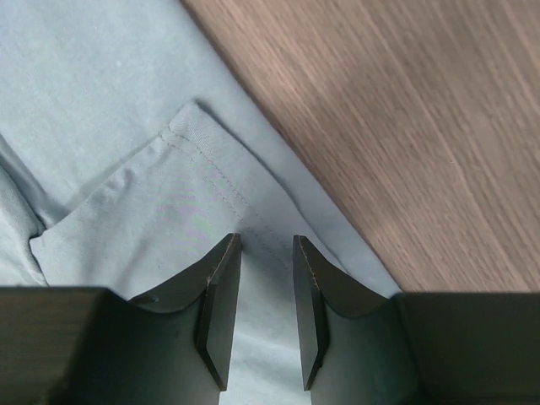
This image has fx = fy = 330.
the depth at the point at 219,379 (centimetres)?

9.1 cm.

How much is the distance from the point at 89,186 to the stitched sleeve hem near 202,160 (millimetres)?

63 mm.

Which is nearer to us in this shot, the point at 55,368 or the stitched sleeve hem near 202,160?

The point at 55,368.

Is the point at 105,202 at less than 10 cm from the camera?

Nope.

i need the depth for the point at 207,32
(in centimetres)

14.2 cm.

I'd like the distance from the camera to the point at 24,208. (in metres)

0.165 m.

